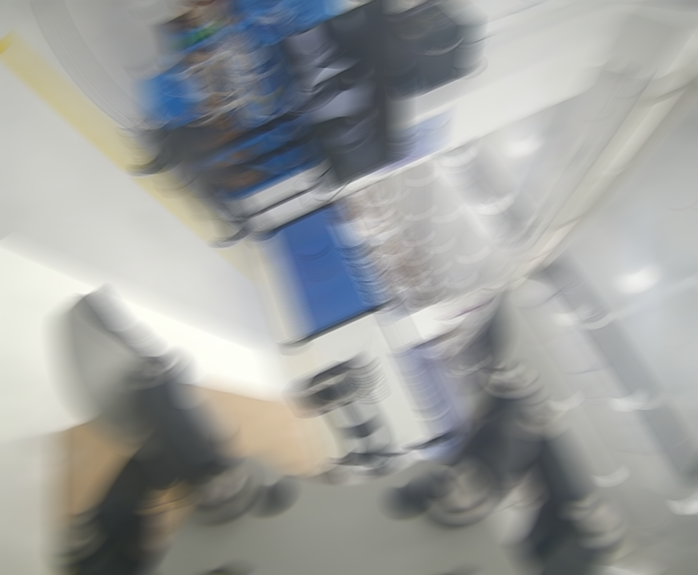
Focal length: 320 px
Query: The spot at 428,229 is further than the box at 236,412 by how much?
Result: 6.3 m
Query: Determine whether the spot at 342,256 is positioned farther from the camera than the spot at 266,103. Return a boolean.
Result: true
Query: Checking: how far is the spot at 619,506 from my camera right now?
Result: 5.0 m
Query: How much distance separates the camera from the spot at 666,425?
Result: 4.2 m
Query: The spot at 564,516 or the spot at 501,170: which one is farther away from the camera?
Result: the spot at 501,170
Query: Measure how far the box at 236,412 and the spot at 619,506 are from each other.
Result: 7.4 m
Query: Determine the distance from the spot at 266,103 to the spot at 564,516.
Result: 3.4 m
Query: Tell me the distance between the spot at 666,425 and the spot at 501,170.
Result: 4.6 m
